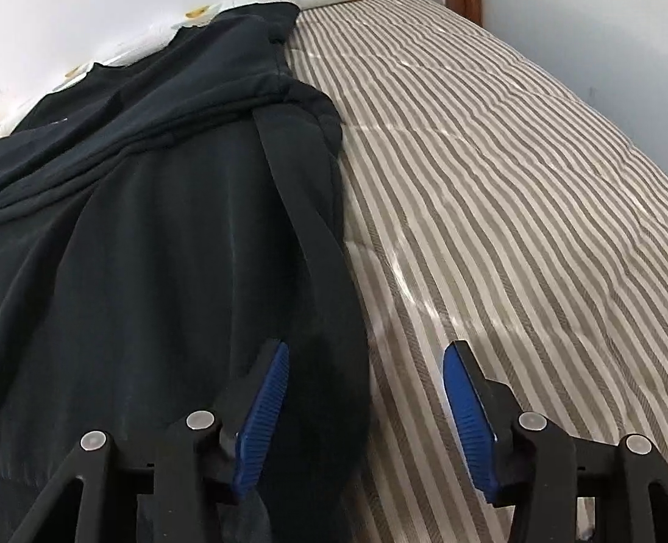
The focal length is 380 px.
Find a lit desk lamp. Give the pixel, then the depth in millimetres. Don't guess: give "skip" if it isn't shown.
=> skip
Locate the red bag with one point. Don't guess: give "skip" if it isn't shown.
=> skip
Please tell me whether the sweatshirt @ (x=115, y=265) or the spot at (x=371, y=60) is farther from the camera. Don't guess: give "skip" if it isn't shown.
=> It's the spot at (x=371, y=60).
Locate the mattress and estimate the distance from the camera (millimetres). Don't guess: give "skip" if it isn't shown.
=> (x=542, y=204), 182 millimetres
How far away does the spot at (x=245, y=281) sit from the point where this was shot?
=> Roughly 158 millimetres from the viewpoint.
